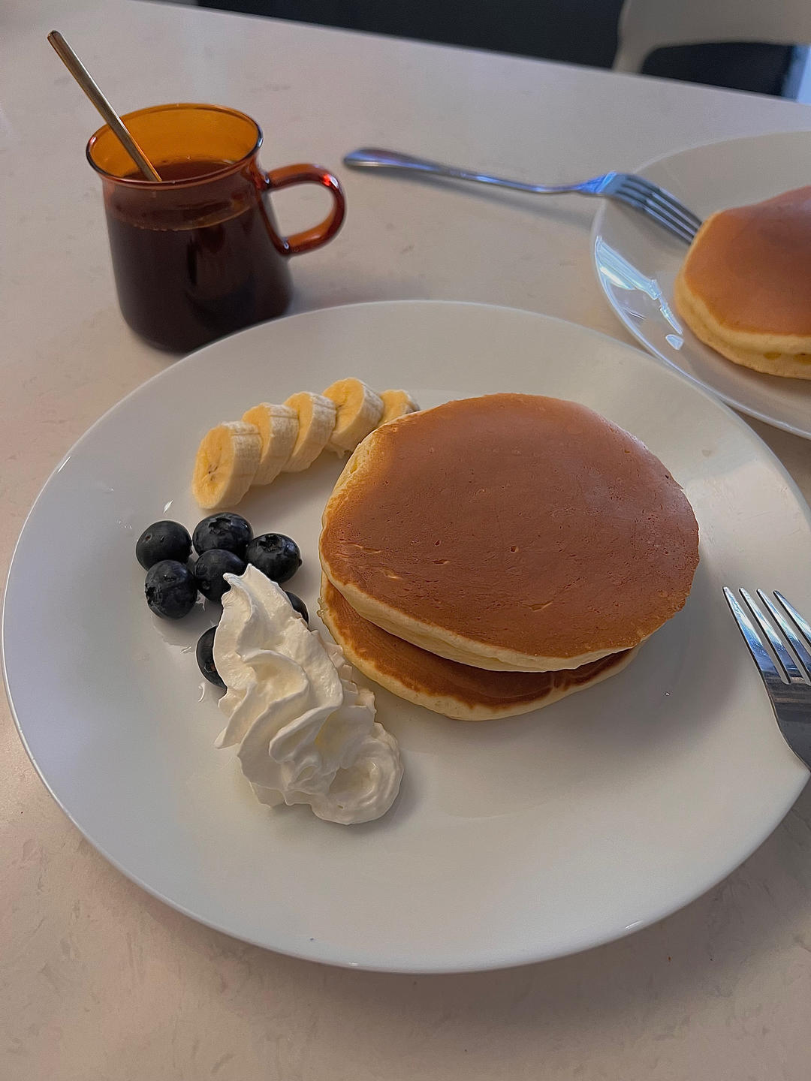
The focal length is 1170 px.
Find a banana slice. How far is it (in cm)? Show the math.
Position in the image: (226, 464)
Edges: (206, 509), (245, 423)
Apparent size = sqrt((245 - 206)**2 + (509 - 423)**2) = 94 px
Real size ~ 3.5 cm
Distance = focal length * real size / apparent size = 1170 * 3.5 / 94 = 43.6 cm
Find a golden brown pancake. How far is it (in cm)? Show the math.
Position in the image: (511, 534)
Edges: (324, 515), (697, 550)
Apparent size = sqrt((697 - 324)**2 + (550 - 515)**2) = 375 px
Real size ~ 12.1 cm
Distance = focal length * real size / apparent size = 1170 * 12.1 / 375 = 37.8 cm
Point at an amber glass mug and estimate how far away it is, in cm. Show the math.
Position in the image: (200, 225)
Edges: (176, 106), (221, 333)
Apparent size = sqrt((221 - 176)**2 + (333 - 106)**2) = 231 px
Real size ~ 9.2 cm
Distance = focal length * real size / apparent size = 1170 * 9.2 / 231 = 46.6 cm
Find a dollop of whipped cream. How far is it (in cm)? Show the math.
Position in the image: (299, 709)
Edges: (225, 575), (363, 820)
Apparent size = sqrt((363 - 225)**2 + (820 - 575)**2) = 281 px
Real size ~ 8.6 cm
Distance = focal length * real size / apparent size = 1170 * 8.6 / 281 = 35.8 cm
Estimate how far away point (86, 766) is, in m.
0.36
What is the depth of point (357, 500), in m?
0.39
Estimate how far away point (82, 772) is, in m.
0.35
